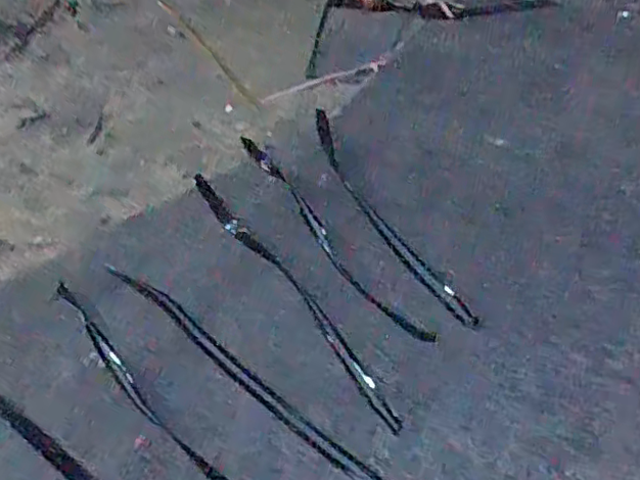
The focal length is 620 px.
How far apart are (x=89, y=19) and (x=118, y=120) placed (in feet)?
1.188

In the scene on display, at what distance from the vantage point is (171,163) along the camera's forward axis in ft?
3.120

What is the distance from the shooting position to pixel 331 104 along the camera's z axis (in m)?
1.000

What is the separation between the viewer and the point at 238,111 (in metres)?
1.031

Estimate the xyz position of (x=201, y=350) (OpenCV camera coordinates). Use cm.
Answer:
(-13.0, 12.2, 68.3)

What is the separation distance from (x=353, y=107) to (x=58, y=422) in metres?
0.672

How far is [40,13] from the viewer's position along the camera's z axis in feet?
4.406

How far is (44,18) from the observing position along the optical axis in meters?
1.322

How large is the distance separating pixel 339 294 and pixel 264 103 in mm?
468

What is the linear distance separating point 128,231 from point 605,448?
2.112ft

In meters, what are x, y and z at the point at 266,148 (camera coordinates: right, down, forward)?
(-0.080, -0.137, 0.926)

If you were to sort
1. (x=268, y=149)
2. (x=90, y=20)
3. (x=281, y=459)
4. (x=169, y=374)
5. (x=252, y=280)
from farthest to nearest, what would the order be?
1. (x=90, y=20)
2. (x=268, y=149)
3. (x=252, y=280)
4. (x=169, y=374)
5. (x=281, y=459)

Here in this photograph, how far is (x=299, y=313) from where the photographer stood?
735mm

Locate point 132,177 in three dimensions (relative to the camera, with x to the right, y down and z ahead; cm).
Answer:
(-28.6, -9.6, 94.3)

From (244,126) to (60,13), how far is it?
1.986ft

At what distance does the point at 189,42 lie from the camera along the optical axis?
1.137m

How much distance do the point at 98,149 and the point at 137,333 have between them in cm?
41.9

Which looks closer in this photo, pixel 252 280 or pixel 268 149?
pixel 252 280

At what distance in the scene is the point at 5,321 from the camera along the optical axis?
30.39 inches

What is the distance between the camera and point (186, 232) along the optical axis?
2.754 ft

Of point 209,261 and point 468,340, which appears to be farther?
point 209,261

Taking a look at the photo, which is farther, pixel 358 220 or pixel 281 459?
pixel 358 220

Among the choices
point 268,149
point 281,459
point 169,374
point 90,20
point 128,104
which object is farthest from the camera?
point 90,20
